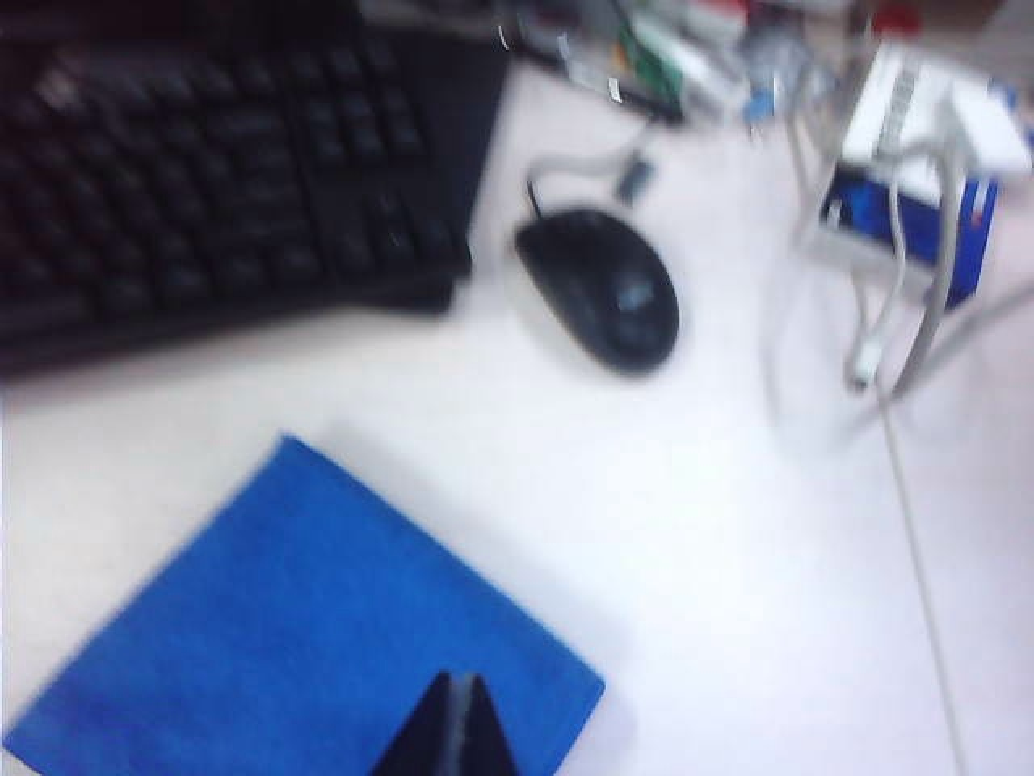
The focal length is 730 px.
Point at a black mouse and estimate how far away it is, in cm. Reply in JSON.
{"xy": [601, 290], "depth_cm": 35.9}
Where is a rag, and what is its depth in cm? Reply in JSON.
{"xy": [309, 632], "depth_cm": 28.7}
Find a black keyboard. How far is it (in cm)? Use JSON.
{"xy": [212, 162], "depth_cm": 34.8}
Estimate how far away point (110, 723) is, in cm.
26.6
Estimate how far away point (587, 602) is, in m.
0.323
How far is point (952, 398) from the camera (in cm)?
39.7
